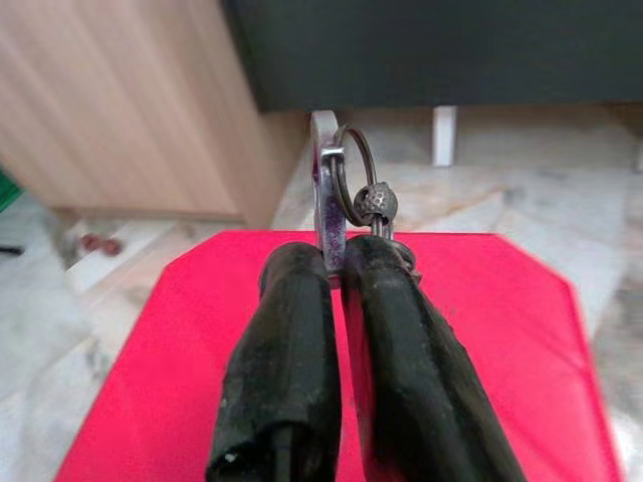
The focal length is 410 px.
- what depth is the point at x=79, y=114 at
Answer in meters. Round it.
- The depth is 0.72 meters.
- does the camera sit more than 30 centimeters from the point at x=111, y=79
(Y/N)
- Y.
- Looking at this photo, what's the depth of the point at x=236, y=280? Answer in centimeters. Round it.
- The depth is 26 centimeters.
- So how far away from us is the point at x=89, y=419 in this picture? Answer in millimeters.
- About 225 millimeters from the camera.
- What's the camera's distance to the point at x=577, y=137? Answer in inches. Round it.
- I'd estimate 35 inches.
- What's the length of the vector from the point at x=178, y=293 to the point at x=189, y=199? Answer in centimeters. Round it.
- Somewhere around 60 centimeters.
